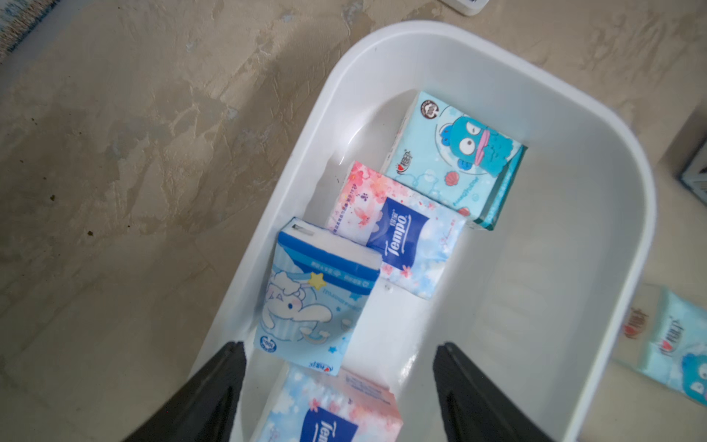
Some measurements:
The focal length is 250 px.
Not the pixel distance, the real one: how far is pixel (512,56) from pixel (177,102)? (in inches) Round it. Straight line: 8 inches.
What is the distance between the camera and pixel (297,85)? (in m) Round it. It's 0.17 metres away.
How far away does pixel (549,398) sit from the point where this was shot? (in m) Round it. I'd estimate 0.12 metres.
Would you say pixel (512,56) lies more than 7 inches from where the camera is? no
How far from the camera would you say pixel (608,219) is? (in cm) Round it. About 13 centimetres.
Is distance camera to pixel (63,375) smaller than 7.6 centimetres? no
